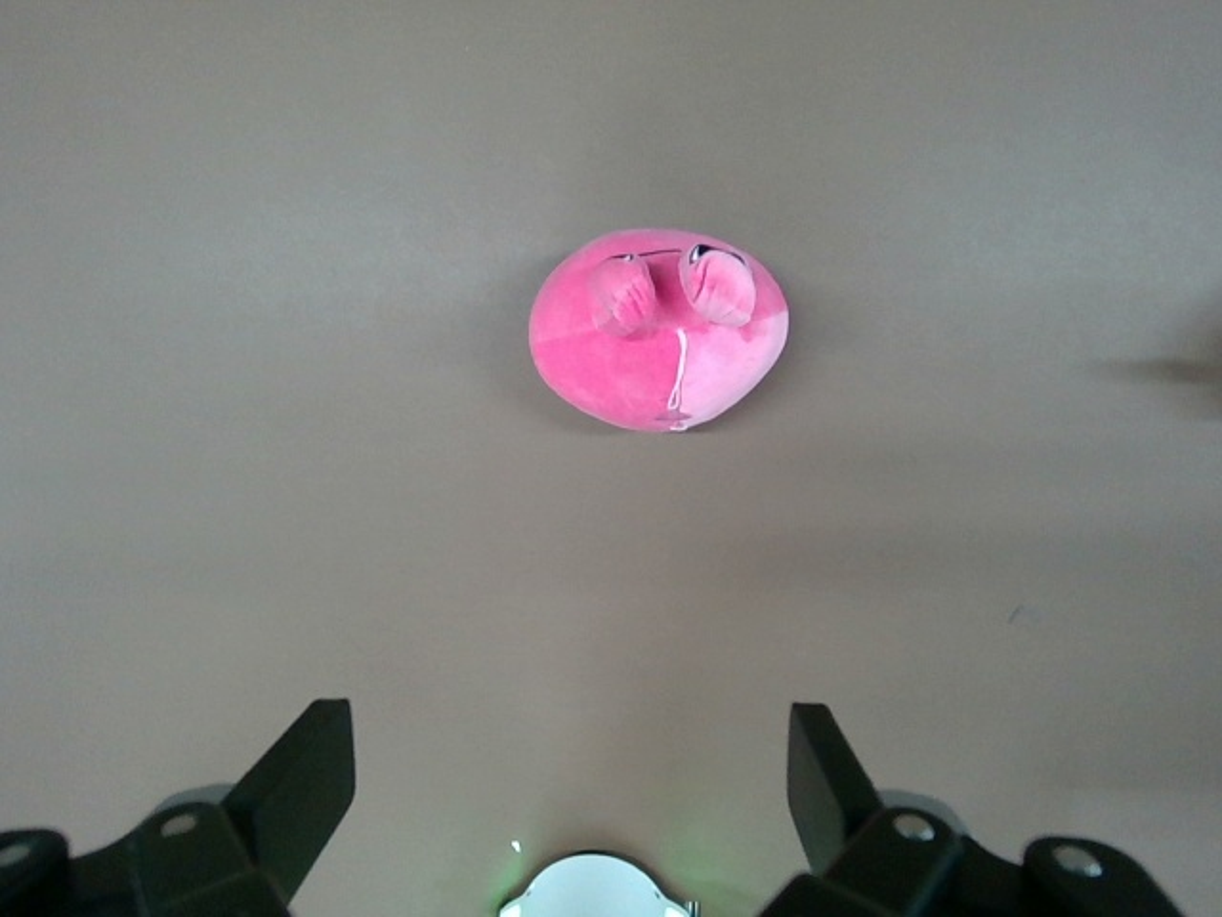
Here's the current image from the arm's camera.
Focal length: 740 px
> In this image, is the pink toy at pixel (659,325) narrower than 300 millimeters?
yes
